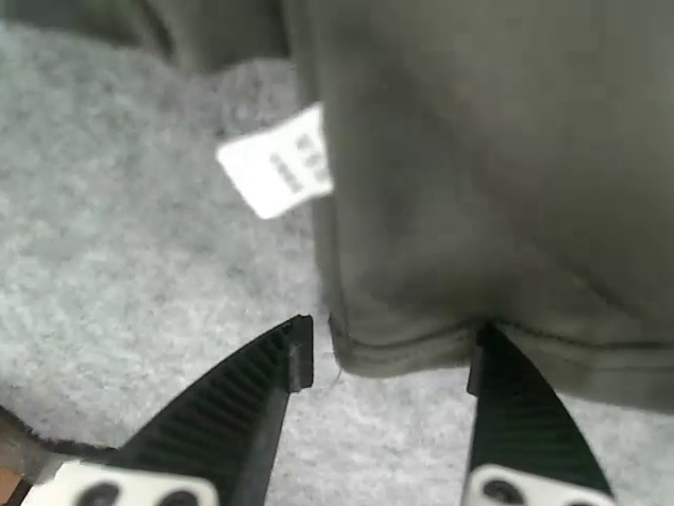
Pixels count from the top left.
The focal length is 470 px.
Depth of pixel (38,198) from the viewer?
About 0.116 m.

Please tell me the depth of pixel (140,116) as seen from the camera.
About 0.099 m.

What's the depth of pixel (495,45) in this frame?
About 0.082 m.

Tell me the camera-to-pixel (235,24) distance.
About 0.085 m.

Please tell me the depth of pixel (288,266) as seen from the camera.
About 0.119 m.

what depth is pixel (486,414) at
About 0.091 m.

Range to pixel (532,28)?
About 0.080 m.

